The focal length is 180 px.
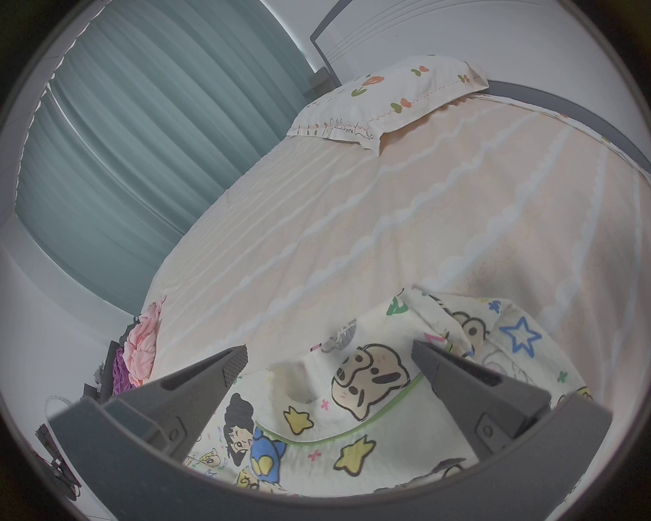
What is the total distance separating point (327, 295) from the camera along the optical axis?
163 millimetres

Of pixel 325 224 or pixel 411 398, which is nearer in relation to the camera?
pixel 411 398

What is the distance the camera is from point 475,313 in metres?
0.078

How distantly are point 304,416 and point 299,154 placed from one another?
58.5 centimetres

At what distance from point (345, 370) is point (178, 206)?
1.670 metres

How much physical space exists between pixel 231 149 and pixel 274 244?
4.195 feet

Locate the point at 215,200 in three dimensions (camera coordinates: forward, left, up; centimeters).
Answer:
(123.3, 88.8, 49.0)

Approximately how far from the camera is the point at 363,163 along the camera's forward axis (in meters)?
0.263

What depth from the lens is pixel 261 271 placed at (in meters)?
0.246

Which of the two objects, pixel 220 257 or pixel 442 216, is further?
pixel 220 257

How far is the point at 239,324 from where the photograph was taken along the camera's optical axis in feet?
0.678

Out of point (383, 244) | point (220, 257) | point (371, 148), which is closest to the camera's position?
point (383, 244)

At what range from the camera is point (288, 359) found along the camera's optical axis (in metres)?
0.142

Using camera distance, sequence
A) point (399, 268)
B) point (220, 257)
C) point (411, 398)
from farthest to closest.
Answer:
point (220, 257) → point (399, 268) → point (411, 398)

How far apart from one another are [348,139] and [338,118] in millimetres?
59

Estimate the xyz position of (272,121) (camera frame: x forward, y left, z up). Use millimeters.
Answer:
(1049, 387, 1021)

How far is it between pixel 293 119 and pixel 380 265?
1.456 m

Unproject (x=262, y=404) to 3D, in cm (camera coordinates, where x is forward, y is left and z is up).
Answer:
(12.5, 5.6, -12.8)

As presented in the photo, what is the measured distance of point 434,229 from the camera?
0.463 feet

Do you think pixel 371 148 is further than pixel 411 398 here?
Yes

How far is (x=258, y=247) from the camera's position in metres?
0.288

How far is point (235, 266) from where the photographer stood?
0.300 meters

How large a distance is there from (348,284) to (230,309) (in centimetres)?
18.8
